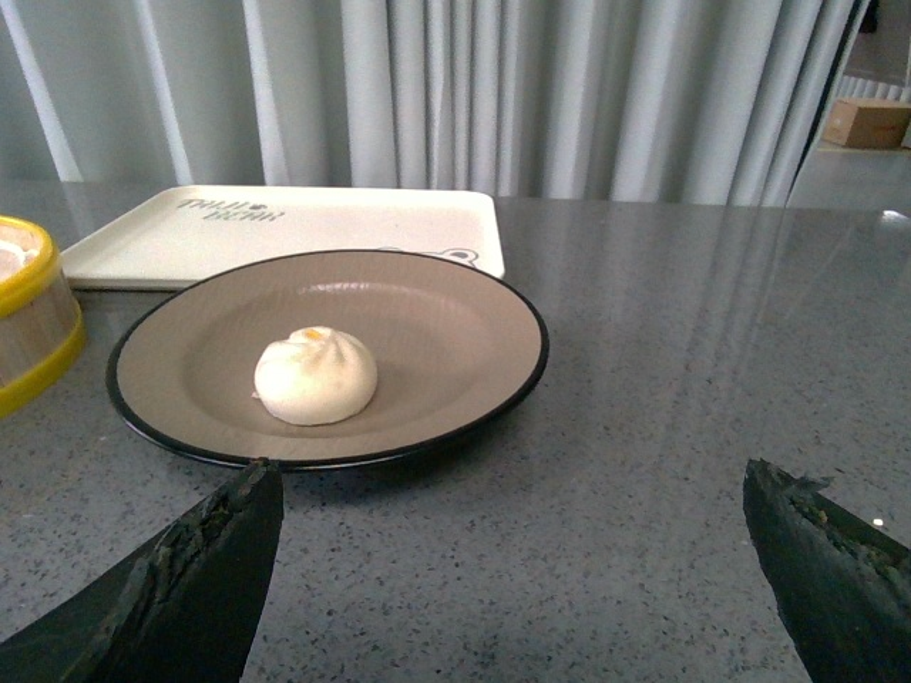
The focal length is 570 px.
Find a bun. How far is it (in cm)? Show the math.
Pixel: (315, 376)
Edge pixels: (254, 376), (377, 376)
Apparent span = 377 - 254 = 123 px
Real span ≈ 5.9 cm
Depth = focal length · real span / apparent span = 570 · 5.9 / 123 = 27.3 cm
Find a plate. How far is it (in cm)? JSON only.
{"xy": [456, 327], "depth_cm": 34.5}
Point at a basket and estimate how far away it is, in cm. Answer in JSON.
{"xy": [29, 320], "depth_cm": 32.3}
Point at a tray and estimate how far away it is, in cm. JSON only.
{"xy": [343, 229], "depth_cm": 58.5}
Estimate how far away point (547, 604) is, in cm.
21.8
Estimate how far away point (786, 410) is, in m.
0.335
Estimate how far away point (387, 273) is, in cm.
38.5
